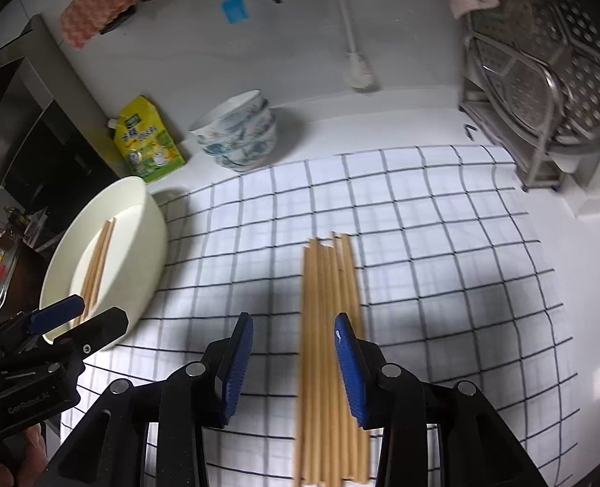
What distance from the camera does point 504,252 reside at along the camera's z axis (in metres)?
0.204

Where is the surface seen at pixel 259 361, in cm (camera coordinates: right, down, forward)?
(-3.7, 10.8, 21.6)

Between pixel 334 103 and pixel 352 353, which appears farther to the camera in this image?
pixel 334 103

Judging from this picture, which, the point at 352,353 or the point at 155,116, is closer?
the point at 352,353

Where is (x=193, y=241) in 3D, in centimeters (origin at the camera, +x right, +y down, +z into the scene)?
(-14.2, -0.4, 32.3)

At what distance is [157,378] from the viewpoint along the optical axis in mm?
225

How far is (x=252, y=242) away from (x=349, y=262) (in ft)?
0.379

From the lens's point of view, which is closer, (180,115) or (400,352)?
(400,352)

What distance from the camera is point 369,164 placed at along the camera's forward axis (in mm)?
288

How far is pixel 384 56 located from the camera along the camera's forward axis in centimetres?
31.8

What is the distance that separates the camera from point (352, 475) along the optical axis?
137 mm

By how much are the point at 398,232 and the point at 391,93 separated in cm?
27.4

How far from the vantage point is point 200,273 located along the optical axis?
0.291 metres

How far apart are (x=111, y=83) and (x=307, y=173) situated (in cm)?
42.7

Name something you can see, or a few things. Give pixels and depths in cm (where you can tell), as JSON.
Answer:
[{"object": "checked cloth", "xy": [437, 245], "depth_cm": 23.3}, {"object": "lidded pot", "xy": [24, 284]}]

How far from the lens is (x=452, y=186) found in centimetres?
26.3

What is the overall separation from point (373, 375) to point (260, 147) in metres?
0.324

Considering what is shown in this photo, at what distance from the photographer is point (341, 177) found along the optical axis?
30.1cm
